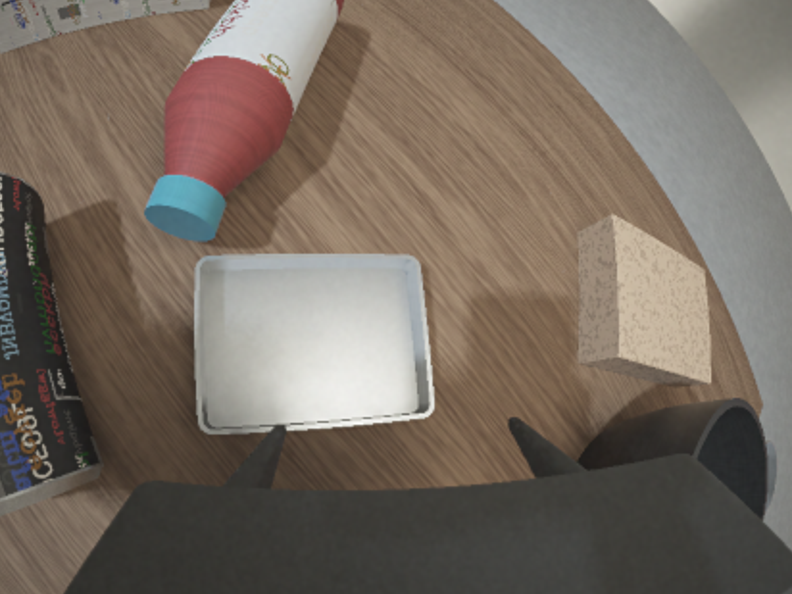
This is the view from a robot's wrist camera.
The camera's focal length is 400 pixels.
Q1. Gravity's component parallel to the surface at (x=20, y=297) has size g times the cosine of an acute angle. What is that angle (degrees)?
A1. 28 deg.

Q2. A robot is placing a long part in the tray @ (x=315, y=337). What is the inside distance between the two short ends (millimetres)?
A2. 92 millimeters.

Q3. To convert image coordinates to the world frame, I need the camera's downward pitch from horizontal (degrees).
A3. 66 deg.

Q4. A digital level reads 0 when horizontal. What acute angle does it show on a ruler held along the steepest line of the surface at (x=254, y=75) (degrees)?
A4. 24 deg.

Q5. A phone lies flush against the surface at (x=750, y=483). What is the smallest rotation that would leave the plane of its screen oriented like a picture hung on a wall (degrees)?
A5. 1 deg.

